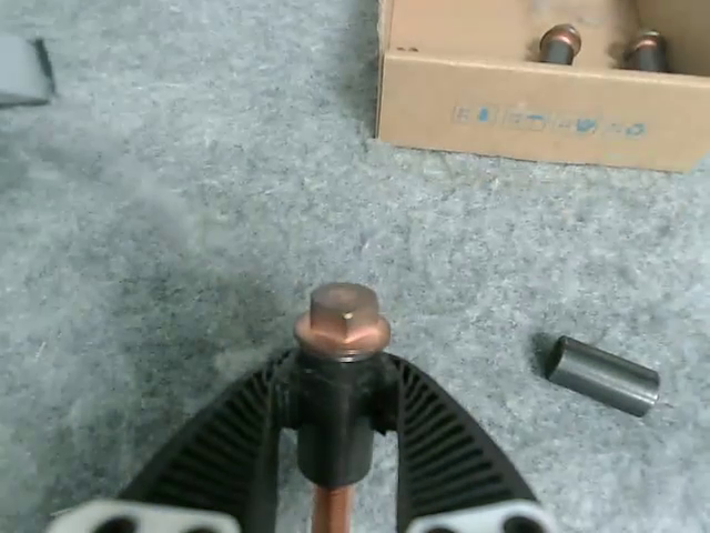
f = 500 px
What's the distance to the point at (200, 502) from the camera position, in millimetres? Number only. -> 78
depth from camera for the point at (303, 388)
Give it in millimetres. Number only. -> 110
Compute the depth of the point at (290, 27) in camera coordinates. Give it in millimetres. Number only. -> 294
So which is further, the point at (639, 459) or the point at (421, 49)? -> point at (421, 49)
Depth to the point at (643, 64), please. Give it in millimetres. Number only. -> 271
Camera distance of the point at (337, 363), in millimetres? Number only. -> 106
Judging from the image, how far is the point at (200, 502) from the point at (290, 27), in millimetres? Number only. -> 279
